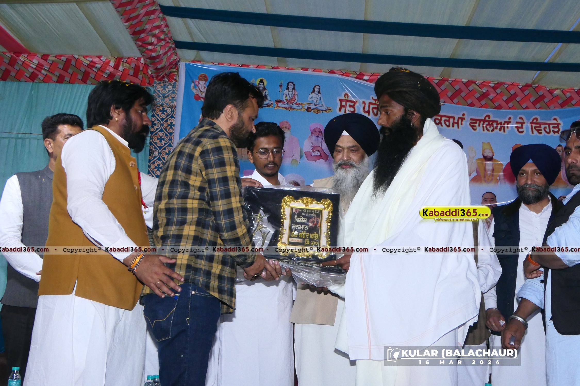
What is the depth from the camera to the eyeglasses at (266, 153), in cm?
348.5
